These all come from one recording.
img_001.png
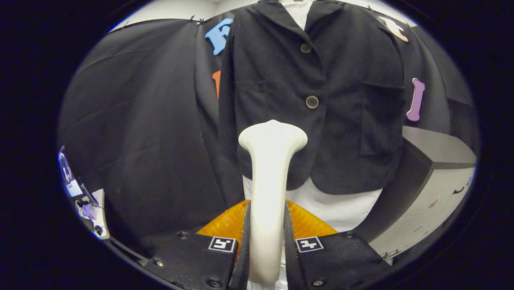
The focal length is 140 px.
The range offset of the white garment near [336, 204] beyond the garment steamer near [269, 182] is 11.6 centimetres.
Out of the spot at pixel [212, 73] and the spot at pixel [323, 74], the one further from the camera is the spot at pixel [212, 73].
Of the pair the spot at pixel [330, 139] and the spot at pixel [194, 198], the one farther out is the spot at pixel [194, 198].
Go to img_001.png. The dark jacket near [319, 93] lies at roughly 21.4 centimetres from the camera.
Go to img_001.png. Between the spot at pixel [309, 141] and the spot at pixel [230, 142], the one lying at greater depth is the spot at pixel [230, 142].
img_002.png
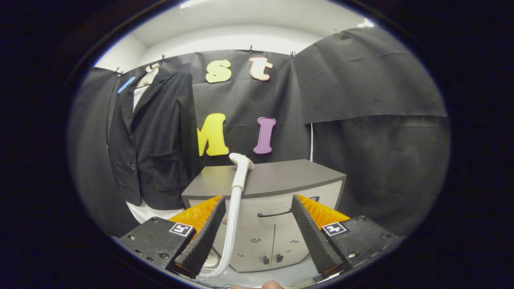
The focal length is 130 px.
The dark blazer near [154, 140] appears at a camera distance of 32.6 centimetres.
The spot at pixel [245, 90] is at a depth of 83.4 centimetres.
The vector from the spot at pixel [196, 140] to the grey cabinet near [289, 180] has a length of 39.1 centimetres.
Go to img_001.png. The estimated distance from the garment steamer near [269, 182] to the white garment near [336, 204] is 22.2 centimetres.
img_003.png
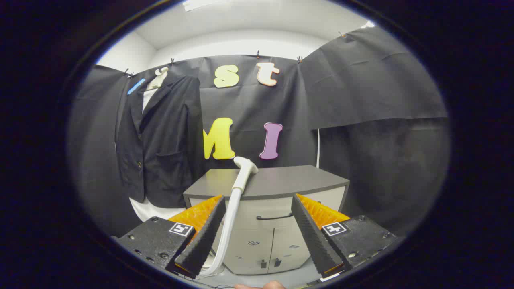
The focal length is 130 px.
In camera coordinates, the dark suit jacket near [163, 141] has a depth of 36.5 centimetres.
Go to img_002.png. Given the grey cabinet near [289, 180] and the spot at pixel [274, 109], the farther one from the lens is the spot at pixel [274, 109].
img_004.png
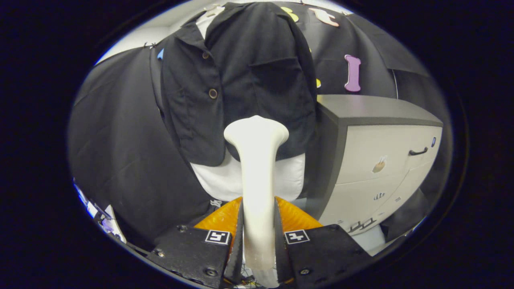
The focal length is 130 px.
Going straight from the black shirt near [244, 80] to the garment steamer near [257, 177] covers 21.5 centimetres.
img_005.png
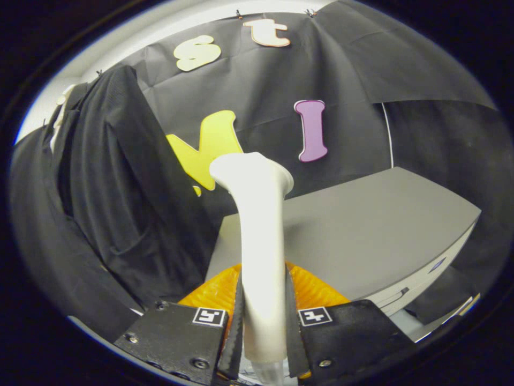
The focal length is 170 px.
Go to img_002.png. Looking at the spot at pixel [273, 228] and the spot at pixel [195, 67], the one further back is the spot at pixel [195, 67].
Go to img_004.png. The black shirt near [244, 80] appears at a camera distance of 22.9 centimetres.
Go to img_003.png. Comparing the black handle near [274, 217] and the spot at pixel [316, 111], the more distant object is the spot at pixel [316, 111].
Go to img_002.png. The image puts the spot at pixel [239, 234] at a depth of 31.2 centimetres.
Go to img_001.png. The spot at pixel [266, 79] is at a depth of 24.7 centimetres.
